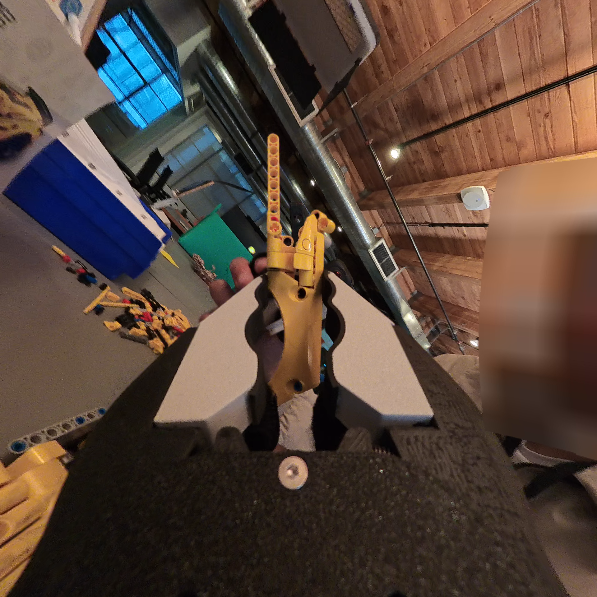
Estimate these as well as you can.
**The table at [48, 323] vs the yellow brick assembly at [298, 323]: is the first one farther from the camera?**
yes

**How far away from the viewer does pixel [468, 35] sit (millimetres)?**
about 1734 millimetres

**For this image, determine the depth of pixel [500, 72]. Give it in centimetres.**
about 202.4 centimetres

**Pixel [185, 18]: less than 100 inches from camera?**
no

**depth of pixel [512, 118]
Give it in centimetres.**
about 216.9 centimetres

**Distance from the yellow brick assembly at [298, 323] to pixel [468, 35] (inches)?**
about 106.4 inches

